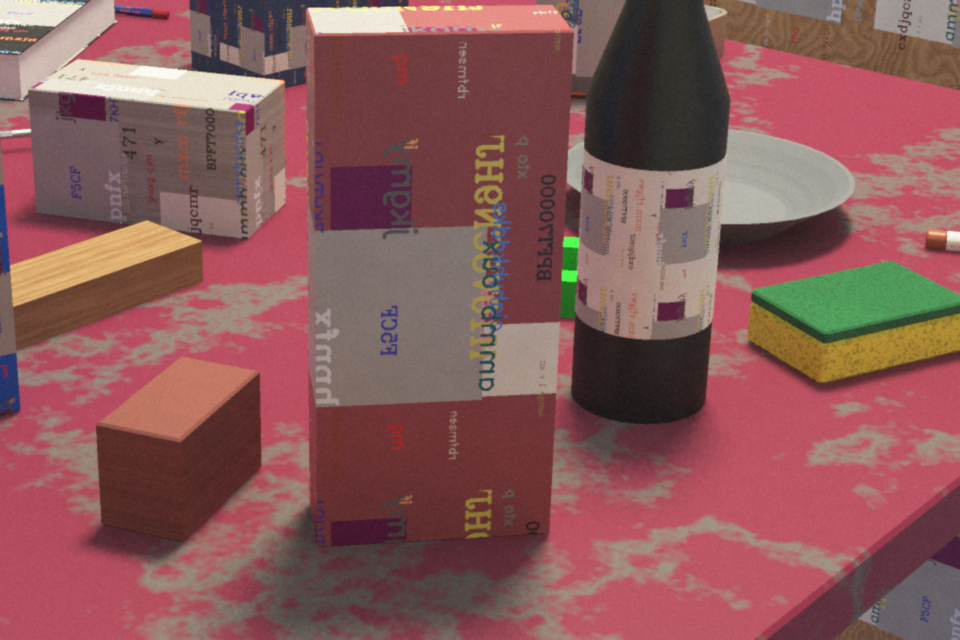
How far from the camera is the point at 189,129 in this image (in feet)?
3.29

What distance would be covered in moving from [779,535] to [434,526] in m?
0.13

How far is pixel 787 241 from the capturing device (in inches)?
40.91

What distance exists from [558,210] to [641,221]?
11.3 cm

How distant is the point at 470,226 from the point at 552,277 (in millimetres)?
37

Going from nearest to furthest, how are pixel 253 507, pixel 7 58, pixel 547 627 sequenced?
pixel 547 627 → pixel 253 507 → pixel 7 58

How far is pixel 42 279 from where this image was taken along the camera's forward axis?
905 millimetres

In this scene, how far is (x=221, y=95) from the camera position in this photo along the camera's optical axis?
1014mm

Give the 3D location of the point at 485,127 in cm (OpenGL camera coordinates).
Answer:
(0.2, 6.7, -67.2)

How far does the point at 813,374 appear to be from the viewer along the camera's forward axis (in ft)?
2.87

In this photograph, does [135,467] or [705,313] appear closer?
[135,467]

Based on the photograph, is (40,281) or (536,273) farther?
(40,281)

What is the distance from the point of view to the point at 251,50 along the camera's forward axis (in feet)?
4.12

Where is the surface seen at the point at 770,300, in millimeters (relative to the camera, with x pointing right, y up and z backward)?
(134, 9, -894)

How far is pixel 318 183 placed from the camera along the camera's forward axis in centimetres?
67.0

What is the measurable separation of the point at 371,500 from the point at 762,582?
148 millimetres

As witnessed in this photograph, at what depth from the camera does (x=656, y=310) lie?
0.81 m
